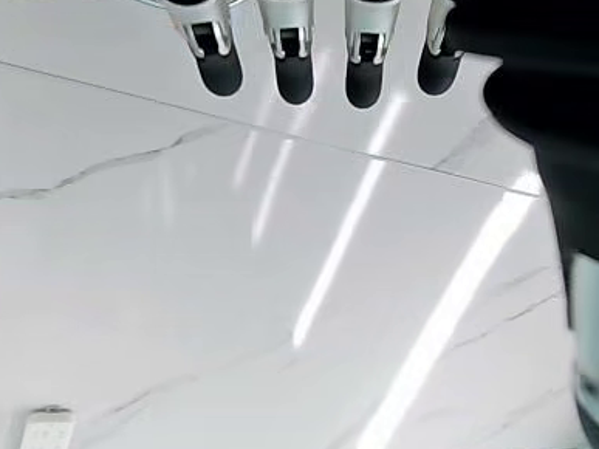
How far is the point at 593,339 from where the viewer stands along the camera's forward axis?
87mm

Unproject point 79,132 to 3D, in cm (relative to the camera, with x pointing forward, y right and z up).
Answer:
(62.4, -26.5, 11.4)

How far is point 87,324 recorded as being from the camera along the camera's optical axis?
77.7 centimetres

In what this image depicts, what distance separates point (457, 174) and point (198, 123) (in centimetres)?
41.9

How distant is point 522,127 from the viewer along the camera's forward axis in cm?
6.8

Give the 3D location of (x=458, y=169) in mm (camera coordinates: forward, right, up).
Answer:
(770, 265, 92)

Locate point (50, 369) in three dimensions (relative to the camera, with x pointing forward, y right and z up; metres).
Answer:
(0.806, -0.377, -0.220)

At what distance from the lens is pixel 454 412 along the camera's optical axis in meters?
1.16

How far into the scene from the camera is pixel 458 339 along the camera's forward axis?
40.01 inches

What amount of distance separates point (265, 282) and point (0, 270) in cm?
35.5

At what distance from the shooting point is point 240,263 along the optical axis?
2.545ft

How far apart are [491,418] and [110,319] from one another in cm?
98.4

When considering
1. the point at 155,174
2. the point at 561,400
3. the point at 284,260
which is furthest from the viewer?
the point at 561,400

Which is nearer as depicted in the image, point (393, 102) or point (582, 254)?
point (582, 254)

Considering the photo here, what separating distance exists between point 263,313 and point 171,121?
36.4cm

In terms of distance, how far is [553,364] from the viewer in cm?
118.1

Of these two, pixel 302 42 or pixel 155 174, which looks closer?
pixel 302 42

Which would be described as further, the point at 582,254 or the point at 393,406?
the point at 393,406

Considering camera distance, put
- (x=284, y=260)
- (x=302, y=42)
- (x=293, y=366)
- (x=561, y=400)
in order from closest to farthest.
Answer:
(x=302, y=42) → (x=284, y=260) → (x=293, y=366) → (x=561, y=400)

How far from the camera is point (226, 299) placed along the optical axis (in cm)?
80.7

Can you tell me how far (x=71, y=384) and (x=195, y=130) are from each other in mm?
473

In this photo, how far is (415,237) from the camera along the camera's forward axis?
2.713ft

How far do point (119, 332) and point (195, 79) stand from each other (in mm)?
419
